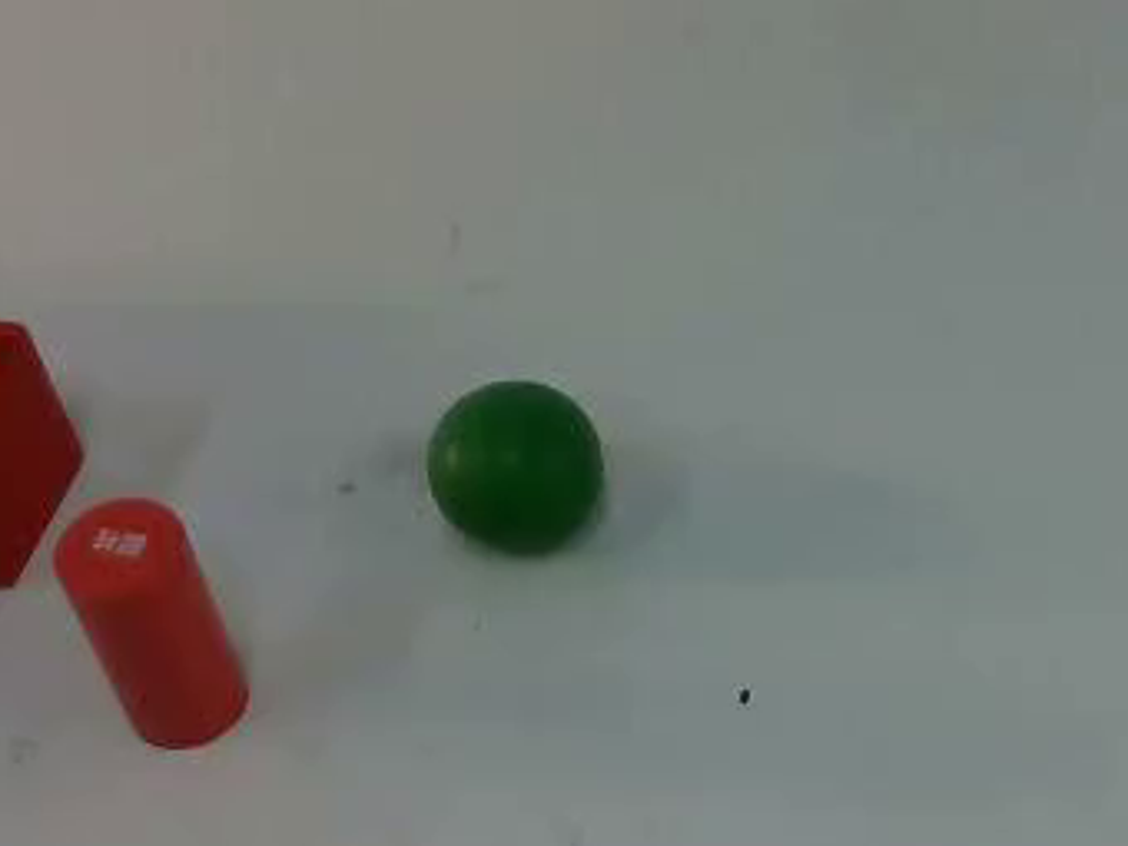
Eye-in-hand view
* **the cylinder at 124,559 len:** 65 mm.
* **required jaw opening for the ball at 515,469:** 44 mm.
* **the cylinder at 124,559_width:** 28 mm.
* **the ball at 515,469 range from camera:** 509 mm.
